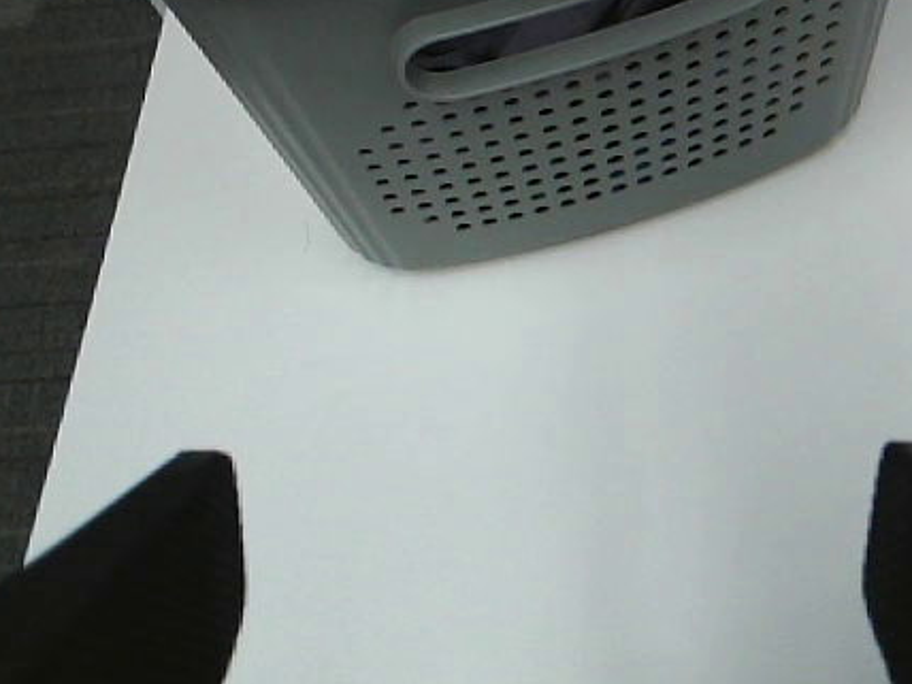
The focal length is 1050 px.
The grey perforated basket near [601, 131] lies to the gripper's right.
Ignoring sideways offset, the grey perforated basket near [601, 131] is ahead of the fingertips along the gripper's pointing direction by 0.252 meters.
